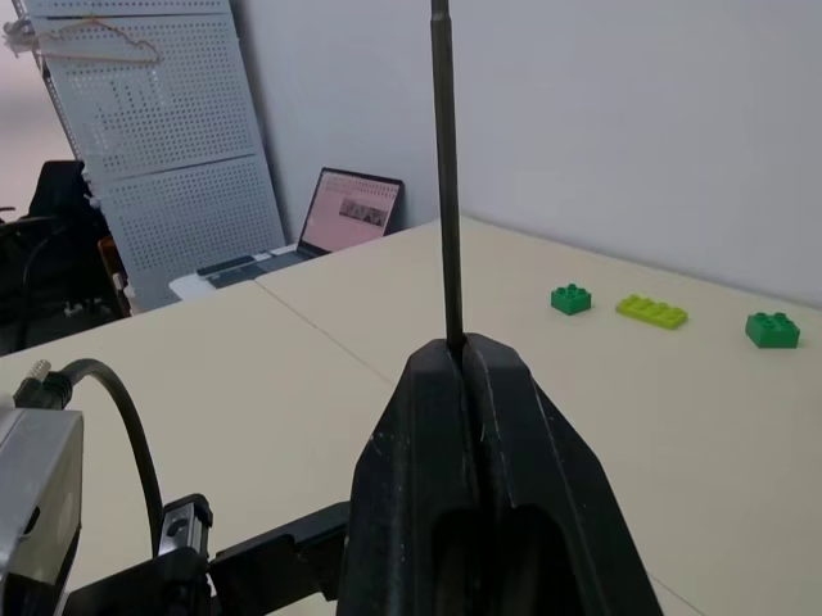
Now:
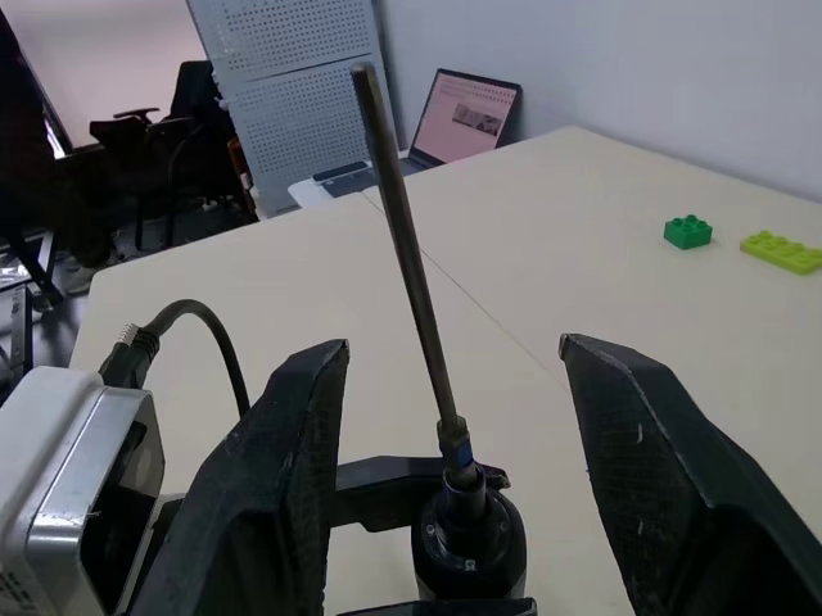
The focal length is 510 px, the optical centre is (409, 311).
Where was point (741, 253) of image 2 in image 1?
[618, 315]
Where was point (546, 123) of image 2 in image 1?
[429, 214]
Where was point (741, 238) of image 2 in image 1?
[616, 301]
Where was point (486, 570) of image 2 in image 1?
moved
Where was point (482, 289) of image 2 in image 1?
[389, 364]
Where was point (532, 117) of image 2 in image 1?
[416, 209]
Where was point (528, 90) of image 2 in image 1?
[410, 185]
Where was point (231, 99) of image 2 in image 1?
[105, 196]
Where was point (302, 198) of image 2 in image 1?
[184, 292]
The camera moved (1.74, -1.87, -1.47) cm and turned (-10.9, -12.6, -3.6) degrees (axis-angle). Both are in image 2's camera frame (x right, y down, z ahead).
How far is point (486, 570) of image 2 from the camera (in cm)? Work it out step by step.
Match in image 1: it moved, so can't triangulate
Estimated depth ≈ 12.5 cm
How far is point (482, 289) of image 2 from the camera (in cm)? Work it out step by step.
Match in image 1: (389, 364)
Lens distortion: small
Corrected for the turn = (389, 364) rotated by (10.9, 12.6, 3.6) degrees = (502, 269)
Parallax in x = 502 − 482 = 20 px
Pixels from centre = 502 − 409 = 93 px
Depth = (focal length × move right − pixels from centre × move ahead) / parallax = (510 × 1.74 − 93 × (-1.47)) / 20 = (887.4 − (-136.71)) / 20 = 1024.11 / 20 = 51.2 cm
